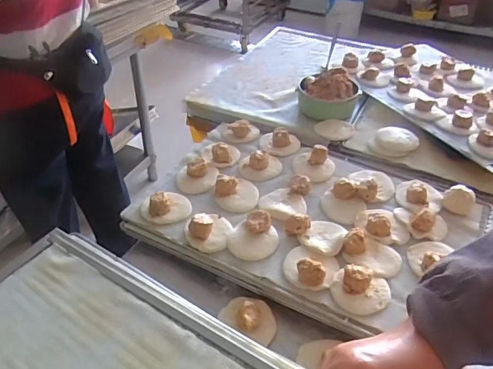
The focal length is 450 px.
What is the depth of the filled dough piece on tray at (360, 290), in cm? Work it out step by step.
Edges: (330, 291), (391, 291)
Physical size ≈ 9.3 cm
Apparent size = 391 − 330 = 61 px
Distance from the camera = focal length × physical size / apparent size = 450 × 9.3 / 61 = 68.6 cm
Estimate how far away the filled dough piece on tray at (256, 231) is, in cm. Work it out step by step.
Edges: (227, 239), (279, 239)
Physical size ≈ 9.0 cm
Apparent size = 279 − 227 = 52 px
Distance from the camera = focal length × physical size / apparent size = 450 × 9.0 / 52 = 77.9 cm
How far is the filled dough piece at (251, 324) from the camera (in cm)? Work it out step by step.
Edges: (225, 306), (275, 336)
Physical size ≈ 9.2 cm
Apparent size = √((275 − 225)² + (336 − 306)²) = 58 px
Distance from the camera = focal length × physical size / apparent size = 450 × 9.2 / 58 = 71.4 cm
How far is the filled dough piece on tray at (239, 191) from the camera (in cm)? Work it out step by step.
Edges: (214, 193), (259, 193)
Physical size ≈ 8.6 cm
Apparent size = 259 − 214 = 45 px
Distance from the camera = focal length × physical size / apparent size = 450 × 8.6 / 45 = 86.0 cm
